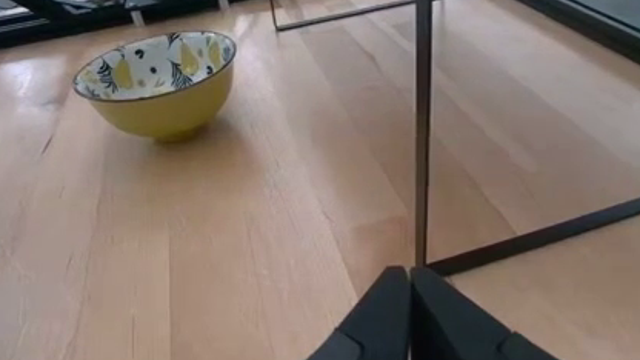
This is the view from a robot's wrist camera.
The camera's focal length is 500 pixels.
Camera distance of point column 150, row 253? 29.7 centimetres
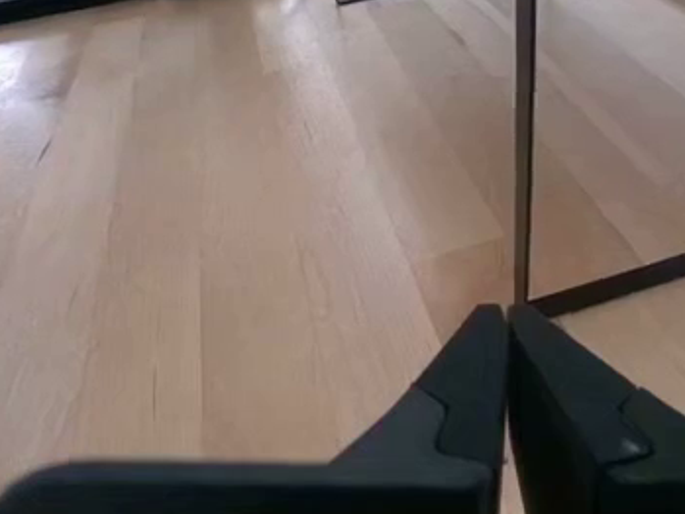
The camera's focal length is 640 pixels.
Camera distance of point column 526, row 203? 21.5 centimetres
